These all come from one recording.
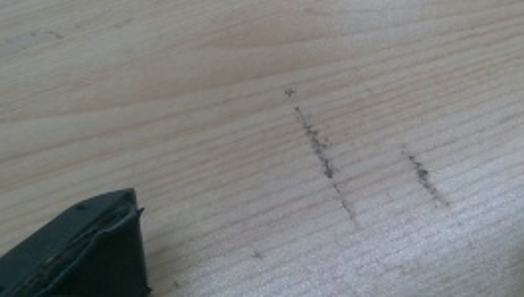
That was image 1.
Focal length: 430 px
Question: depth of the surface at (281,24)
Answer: In this image, the depth of the surface at (281,24) is roughly 13.6 cm.

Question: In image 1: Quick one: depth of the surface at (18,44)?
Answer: Looking through the camera, the surface at (18,44) is about 14.2 cm away.

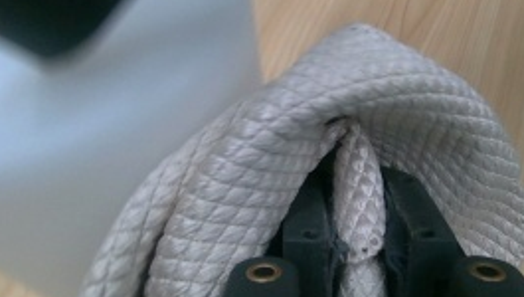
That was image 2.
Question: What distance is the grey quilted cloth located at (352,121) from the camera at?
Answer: The distance between the lens and the grey quilted cloth located at (352,121) is 8.9 cm.

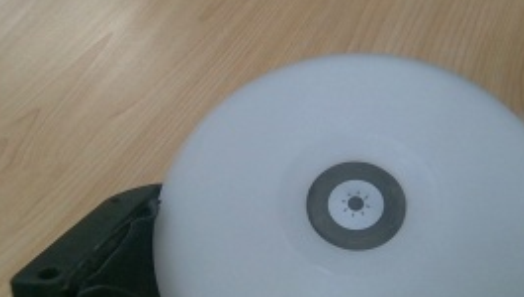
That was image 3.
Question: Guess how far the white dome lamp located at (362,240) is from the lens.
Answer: The depth of the white dome lamp located at (362,240) is 7.1 cm.

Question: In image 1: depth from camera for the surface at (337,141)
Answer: The surface at (337,141) appears at a camera distance of 11.3 cm.

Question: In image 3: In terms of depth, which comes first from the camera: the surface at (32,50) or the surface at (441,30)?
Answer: Comparing the surface at (32,50) with the surface at (441,30), the nearer to the camera is the surface at (441,30).

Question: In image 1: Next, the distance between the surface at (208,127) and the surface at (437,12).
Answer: The straight-line distance between the surface at (208,127) and the surface at (437,12) is 8.0 cm.

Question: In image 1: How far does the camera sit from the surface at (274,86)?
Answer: The surface at (274,86) appears at a camera distance of 12.4 cm.

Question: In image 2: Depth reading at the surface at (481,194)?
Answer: The distance between the camera and the surface at (481,194) comes out to 9.3 cm.

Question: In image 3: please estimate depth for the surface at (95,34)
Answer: By my estimate, the surface at (95,34) is 31.6 cm from the camera.

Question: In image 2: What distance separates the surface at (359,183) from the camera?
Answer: Relative to the camera, the surface at (359,183) sits at a depth of 8.7 cm.

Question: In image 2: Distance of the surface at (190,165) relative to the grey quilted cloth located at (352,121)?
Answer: The 3D distance between the grey quilted cloth located at (352,121) and the surface at (190,165) comes to 3.4 cm.

